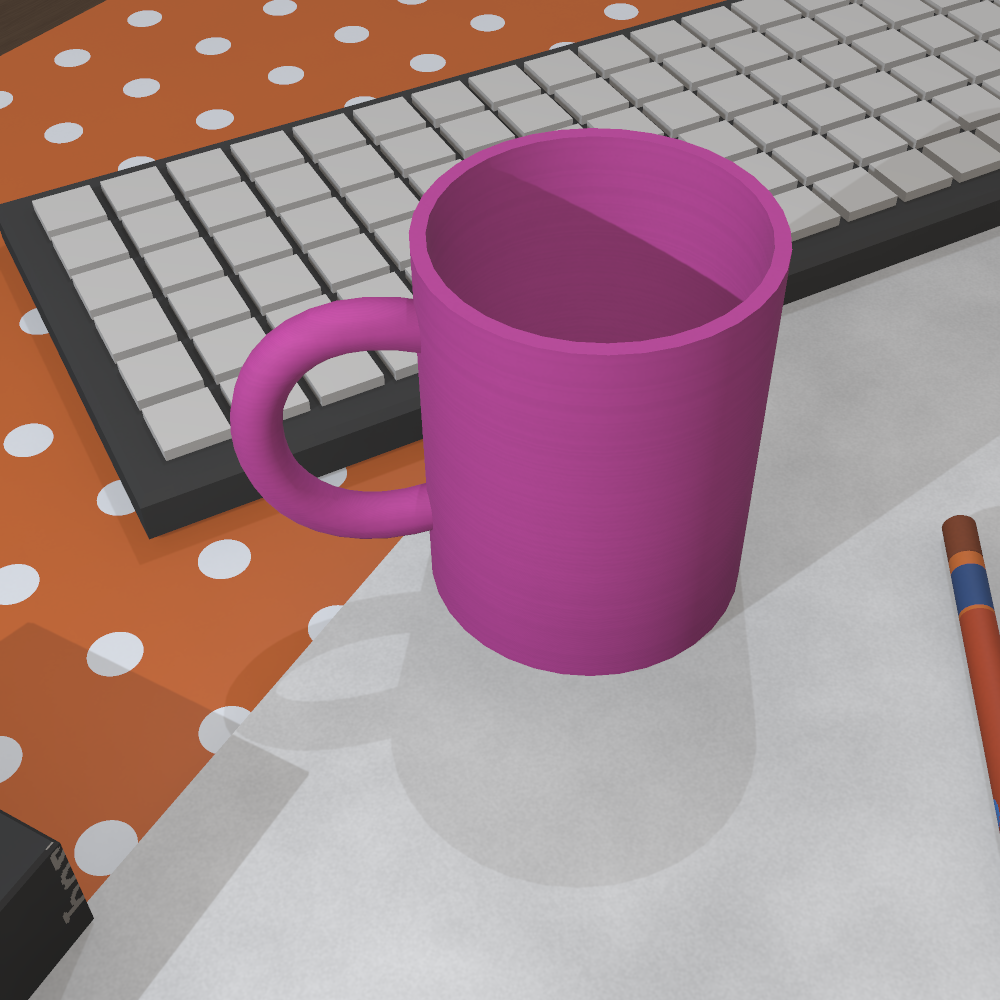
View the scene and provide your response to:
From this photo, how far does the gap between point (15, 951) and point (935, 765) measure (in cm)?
17.1

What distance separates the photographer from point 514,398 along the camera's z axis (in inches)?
9.54

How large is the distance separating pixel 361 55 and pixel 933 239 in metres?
0.200

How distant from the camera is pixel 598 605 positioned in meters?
0.276

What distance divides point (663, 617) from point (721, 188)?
0.084 meters

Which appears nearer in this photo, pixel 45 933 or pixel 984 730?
pixel 45 933

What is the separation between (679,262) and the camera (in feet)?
0.949

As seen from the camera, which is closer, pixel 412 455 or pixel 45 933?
pixel 45 933

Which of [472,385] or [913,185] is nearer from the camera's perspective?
[472,385]

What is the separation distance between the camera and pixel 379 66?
1.534ft

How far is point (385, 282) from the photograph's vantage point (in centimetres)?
36.0

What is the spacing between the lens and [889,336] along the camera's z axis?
0.366 metres

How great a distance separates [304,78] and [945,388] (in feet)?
0.765

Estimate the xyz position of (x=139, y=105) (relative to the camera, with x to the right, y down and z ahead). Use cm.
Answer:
(-11.4, -12.5, 45.3)

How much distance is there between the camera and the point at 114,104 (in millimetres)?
453

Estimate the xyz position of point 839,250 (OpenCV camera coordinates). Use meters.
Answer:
(0.089, -0.065, 0.373)

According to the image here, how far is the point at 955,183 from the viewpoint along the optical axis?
0.393 meters
